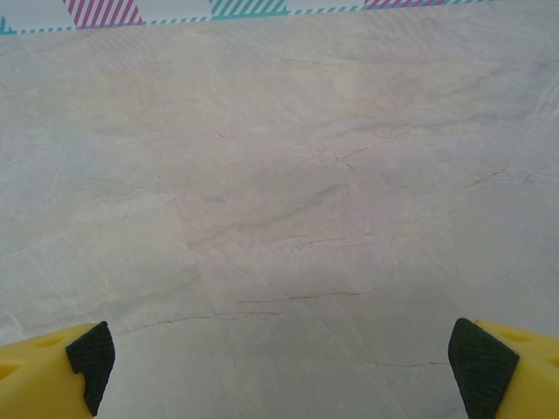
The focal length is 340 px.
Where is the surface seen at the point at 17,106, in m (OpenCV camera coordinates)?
(-0.230, -0.093, 0.304)

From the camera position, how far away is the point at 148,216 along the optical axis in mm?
211

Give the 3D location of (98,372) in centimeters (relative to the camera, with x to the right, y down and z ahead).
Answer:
(-4.5, 4.1, 8.7)

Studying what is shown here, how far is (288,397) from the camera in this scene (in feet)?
0.468

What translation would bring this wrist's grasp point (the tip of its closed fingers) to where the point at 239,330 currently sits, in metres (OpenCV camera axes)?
(-0.018, 0.022, 0.069)

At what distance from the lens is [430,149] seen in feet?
0.733

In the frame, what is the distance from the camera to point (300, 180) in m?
0.217

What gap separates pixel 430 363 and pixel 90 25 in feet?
1.640

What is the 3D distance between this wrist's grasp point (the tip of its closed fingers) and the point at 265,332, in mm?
71

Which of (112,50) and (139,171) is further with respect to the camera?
(112,50)

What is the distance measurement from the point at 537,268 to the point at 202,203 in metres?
0.183

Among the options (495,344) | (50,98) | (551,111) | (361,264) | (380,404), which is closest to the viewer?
(495,344)

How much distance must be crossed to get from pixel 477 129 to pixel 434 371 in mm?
166

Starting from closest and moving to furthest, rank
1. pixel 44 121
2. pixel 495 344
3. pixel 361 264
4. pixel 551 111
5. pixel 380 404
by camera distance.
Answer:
pixel 495 344, pixel 380 404, pixel 361 264, pixel 551 111, pixel 44 121

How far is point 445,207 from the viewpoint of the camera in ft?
0.638

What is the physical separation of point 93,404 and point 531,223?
21.2cm

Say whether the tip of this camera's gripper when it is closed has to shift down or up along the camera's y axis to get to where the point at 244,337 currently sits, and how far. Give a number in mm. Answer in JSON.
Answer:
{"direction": "down", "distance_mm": 24}

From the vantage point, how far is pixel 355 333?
0.513 feet

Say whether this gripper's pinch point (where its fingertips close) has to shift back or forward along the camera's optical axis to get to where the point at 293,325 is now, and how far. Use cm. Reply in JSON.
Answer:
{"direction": "forward", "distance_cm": 6.9}

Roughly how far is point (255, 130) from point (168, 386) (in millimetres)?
173

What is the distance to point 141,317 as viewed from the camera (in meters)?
0.171

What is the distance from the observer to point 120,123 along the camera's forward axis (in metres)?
0.273

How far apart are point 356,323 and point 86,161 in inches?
8.50

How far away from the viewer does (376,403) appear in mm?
139

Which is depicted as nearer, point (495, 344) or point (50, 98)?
point (495, 344)

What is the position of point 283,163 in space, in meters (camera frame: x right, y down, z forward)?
(0.005, -0.031, 0.228)

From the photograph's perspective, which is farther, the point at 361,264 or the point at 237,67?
the point at 237,67
